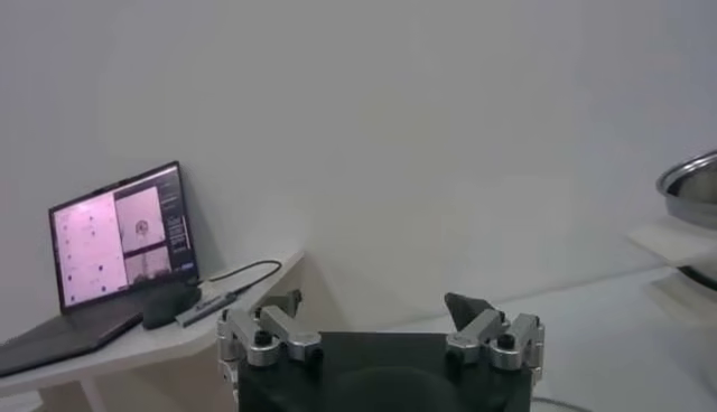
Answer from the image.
Which sits closer to the camera, the spot at 698,278 or the spot at 234,65, in this frame? Answer: spot at 698,278
quick check: the spot at 664,253 or the spot at 446,17 closer to cam? Answer: spot at 664,253
Could you estimate how far the spot at 113,356 is from the camera? Measure in inches. Just the number. Answer: 17.9
Could you figure out which of the spot at 75,96 and the spot at 426,57 is farther away? Answer: spot at 75,96
